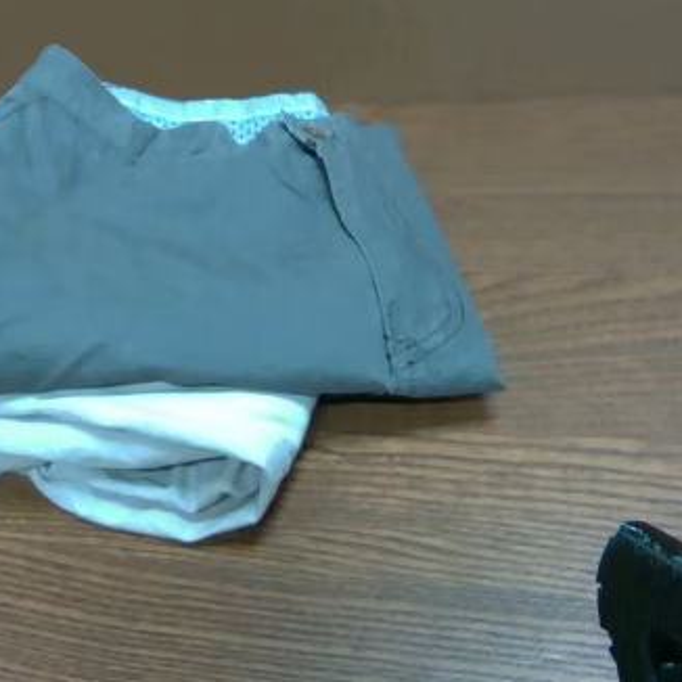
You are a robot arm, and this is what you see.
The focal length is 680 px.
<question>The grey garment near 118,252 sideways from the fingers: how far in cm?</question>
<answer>left by 7.8 centimetres</answer>
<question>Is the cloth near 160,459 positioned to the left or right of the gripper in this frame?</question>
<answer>left</answer>
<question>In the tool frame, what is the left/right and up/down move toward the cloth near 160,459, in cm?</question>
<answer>left by 4.8 centimetres, then down by 9.6 centimetres</answer>
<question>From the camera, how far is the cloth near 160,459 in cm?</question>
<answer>26.3 centimetres</answer>
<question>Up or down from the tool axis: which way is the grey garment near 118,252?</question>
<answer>down</answer>
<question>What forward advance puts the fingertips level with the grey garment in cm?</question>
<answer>22.7 centimetres</answer>
